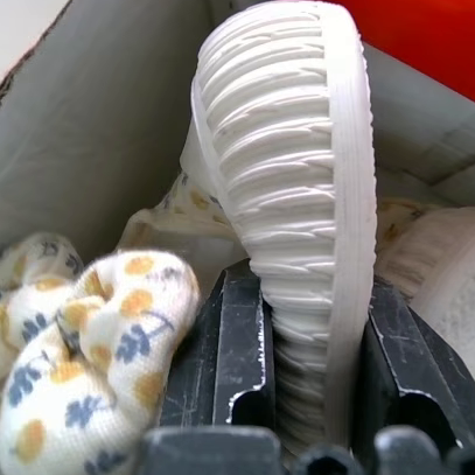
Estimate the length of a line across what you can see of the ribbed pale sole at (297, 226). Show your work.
Actual size: about 2.1 cm
Edges: (234, 232), (376, 219)
Size in pixels = sqrt((376 - 234)^2 + (232 - 219)^2) = 143 px
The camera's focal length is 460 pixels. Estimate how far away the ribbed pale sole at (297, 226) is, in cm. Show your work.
Depth = focal length * actual size / size in pixels = 460 * 2.1 / 143 = 6.8 cm
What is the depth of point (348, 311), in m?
0.07
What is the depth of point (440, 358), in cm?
6.3
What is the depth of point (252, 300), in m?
0.07
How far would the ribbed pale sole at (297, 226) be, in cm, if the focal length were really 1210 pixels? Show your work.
Depth = focal length * actual size / size in pixels = 1210 * 2.1 / 143 = 17.8 cm
